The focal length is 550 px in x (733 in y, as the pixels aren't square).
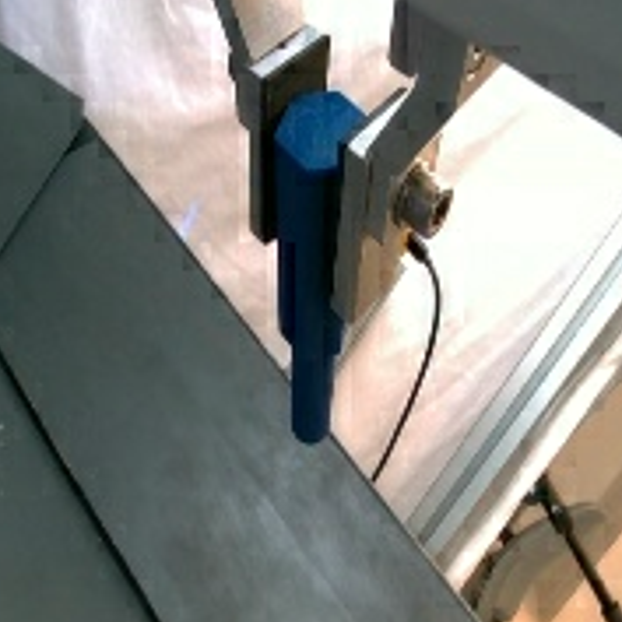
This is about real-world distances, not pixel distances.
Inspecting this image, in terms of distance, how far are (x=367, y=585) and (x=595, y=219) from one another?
36.1 centimetres

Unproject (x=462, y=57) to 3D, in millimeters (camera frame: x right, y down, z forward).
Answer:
(24, -30, 91)

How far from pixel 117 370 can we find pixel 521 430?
0.387m

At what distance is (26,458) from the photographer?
0.441 m

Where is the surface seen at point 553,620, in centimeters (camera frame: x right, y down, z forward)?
(157.9, 151.2, 354.7)

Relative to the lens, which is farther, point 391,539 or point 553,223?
point 553,223

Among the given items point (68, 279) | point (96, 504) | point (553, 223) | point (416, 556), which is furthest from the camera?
point (553, 223)

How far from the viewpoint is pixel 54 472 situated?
17.90 inches

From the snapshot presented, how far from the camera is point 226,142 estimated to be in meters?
0.650

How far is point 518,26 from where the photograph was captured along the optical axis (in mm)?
67

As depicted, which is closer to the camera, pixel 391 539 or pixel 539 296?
pixel 391 539

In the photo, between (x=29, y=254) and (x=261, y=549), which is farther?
(x=29, y=254)

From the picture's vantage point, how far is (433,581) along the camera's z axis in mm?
475

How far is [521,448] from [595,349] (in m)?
0.103

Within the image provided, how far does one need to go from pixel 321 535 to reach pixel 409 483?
134 millimetres

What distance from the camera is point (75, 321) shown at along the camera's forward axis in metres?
0.525

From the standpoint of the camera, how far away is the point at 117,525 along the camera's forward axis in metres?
0.444

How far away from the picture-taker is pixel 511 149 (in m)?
0.603

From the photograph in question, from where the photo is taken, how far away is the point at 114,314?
53.8 centimetres

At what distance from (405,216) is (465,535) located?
0.462 m

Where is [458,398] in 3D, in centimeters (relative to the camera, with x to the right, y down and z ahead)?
(15.1, 6.8, 57.0)

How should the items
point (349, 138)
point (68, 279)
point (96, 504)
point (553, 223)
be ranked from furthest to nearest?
point (553, 223) > point (68, 279) > point (96, 504) > point (349, 138)

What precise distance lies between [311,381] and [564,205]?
503mm
